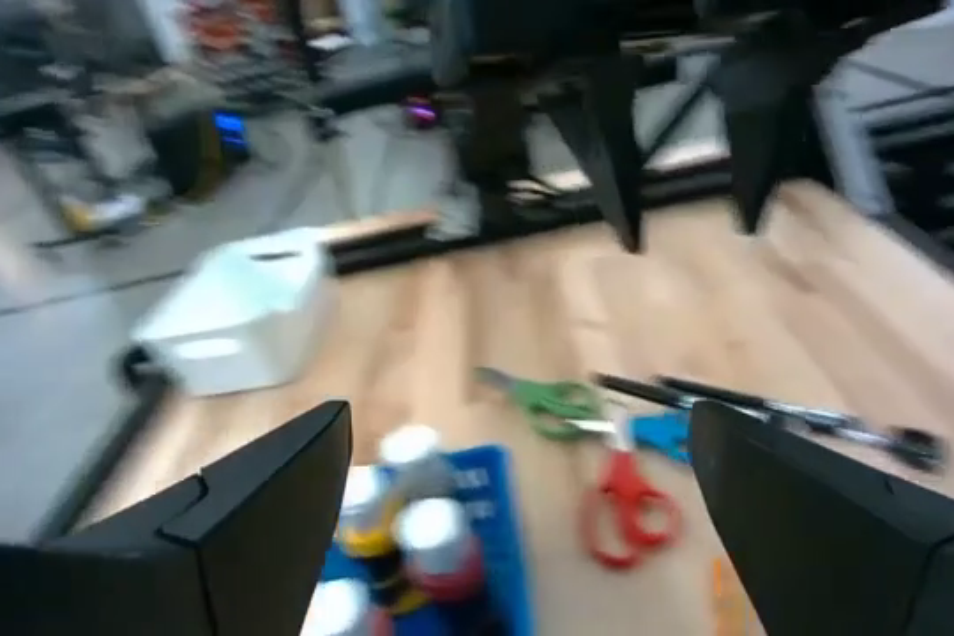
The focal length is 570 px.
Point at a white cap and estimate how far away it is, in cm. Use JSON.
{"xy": [433, 529], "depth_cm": 25.5}
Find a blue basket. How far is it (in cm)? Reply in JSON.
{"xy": [484, 476], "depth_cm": 34.9}
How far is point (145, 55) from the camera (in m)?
4.692
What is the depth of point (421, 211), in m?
0.806
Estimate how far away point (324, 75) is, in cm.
114.4
